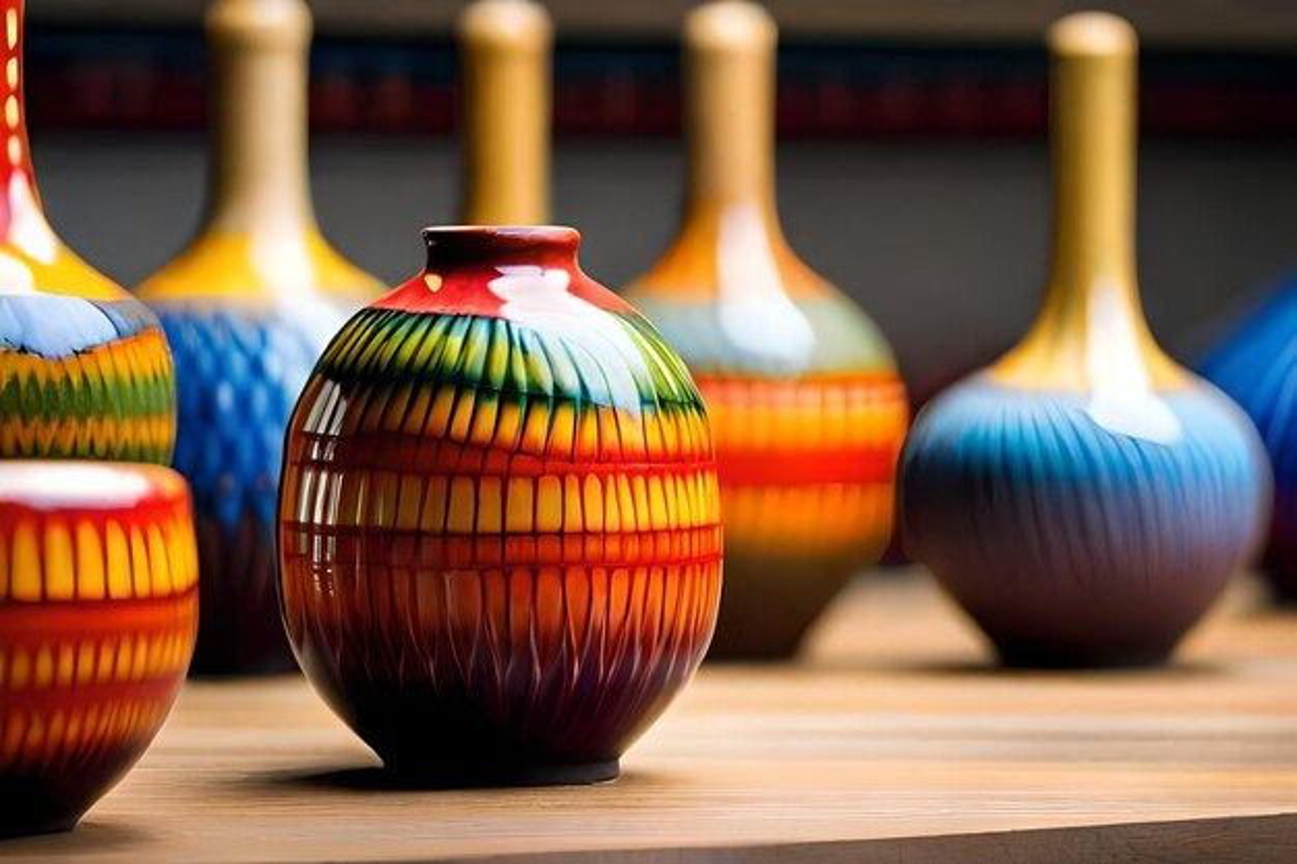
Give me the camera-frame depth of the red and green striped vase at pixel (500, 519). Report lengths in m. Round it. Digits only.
1.5
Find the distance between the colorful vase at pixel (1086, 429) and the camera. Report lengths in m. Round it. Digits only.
1.8
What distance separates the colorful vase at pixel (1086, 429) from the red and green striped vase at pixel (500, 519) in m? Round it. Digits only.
0.4
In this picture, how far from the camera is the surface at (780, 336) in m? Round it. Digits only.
1.8
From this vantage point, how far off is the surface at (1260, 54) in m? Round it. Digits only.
2.4
